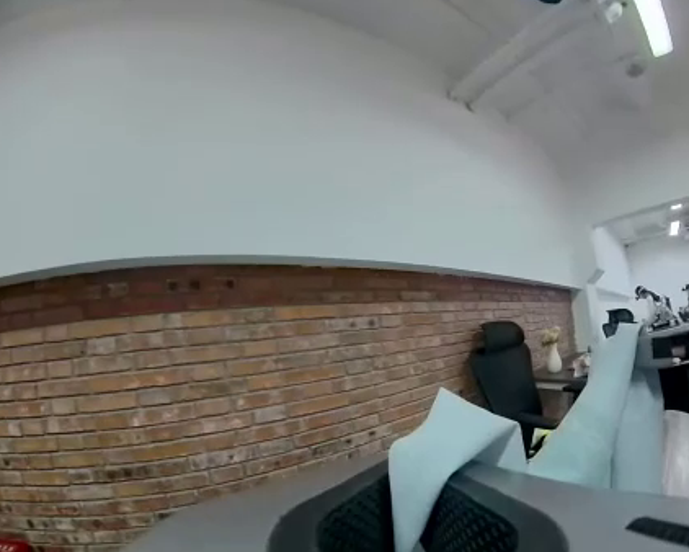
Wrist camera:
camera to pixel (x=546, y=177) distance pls Looks like 82.2 in.
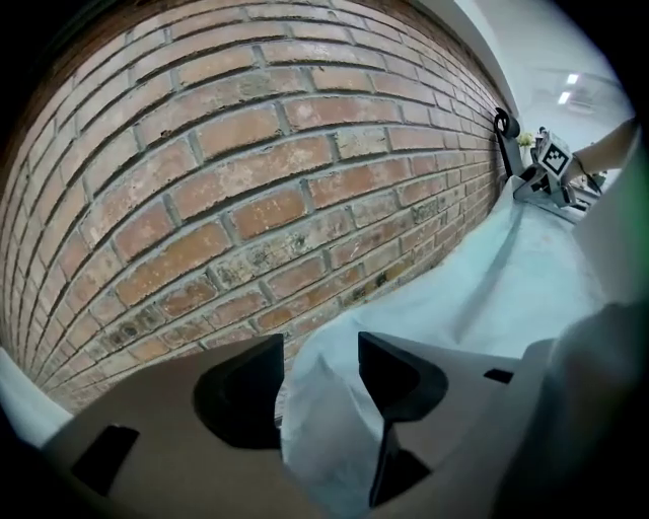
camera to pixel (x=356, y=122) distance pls Looks like 7.7 in.
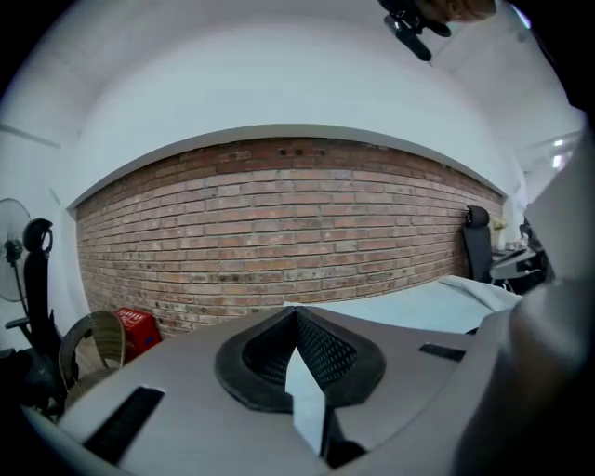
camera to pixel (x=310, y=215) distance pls Looks like 24.8 in.
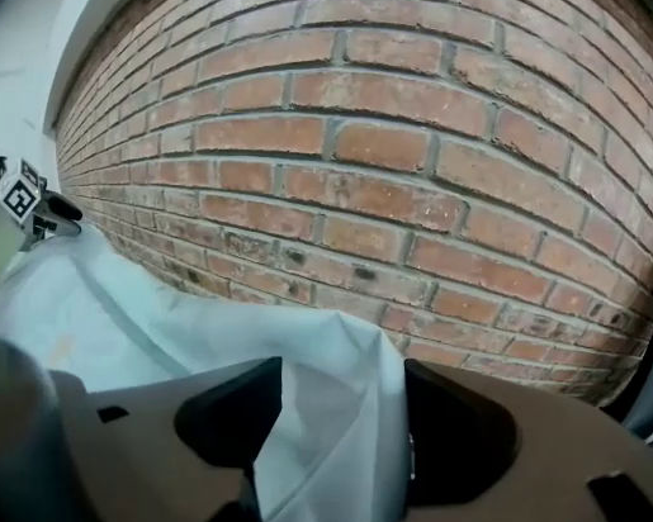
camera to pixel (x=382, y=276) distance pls Looks like 10.4 in.
